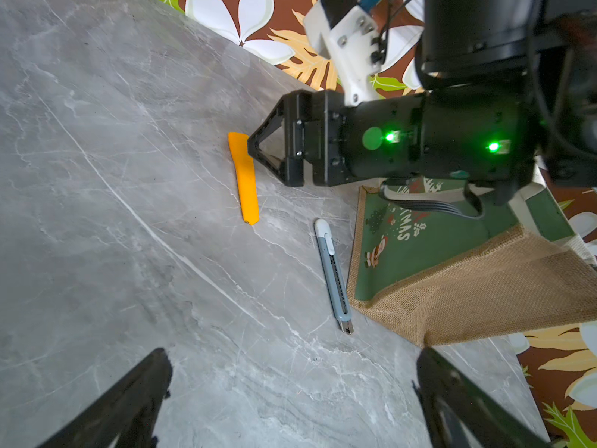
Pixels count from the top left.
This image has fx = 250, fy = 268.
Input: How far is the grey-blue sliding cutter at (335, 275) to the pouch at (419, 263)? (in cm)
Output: 11.8 cm
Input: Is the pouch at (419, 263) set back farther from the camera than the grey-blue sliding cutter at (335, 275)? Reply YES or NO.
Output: NO
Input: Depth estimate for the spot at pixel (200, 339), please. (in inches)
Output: 10.0 in
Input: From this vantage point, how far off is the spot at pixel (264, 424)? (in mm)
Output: 255 mm
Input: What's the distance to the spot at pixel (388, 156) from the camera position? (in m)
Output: 0.184 m
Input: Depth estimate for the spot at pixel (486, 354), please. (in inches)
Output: 20.8 in
